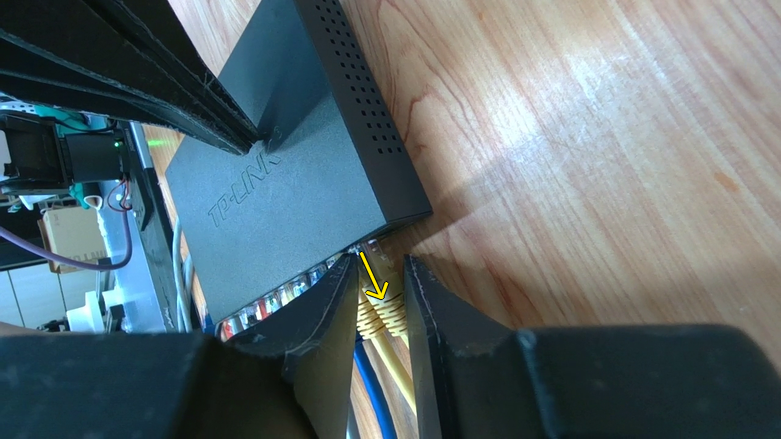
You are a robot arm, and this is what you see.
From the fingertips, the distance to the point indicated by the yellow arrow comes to 1.3 cm.
